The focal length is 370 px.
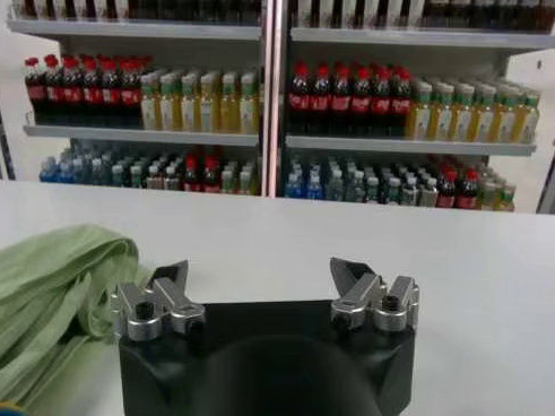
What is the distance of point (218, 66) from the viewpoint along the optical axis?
1548 mm

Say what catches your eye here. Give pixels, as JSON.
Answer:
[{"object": "shirt", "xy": [5, 300]}]

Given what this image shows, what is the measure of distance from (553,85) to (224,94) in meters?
1.151

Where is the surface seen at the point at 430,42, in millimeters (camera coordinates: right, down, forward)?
(500, -543, 1221)

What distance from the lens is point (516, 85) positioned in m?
1.328

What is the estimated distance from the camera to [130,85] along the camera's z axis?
1.319 m

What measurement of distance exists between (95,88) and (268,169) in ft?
2.272

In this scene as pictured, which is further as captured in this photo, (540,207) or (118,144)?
(118,144)

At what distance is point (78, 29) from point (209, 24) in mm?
447

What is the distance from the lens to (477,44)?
48.63 inches

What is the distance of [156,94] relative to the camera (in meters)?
1.338

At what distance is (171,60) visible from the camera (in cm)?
155.1

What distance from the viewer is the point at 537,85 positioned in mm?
1349

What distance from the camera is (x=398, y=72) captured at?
1302mm

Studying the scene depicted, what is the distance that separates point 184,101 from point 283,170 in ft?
1.427

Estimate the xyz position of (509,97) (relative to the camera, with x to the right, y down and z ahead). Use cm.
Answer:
(78.5, -37.3, 126.5)
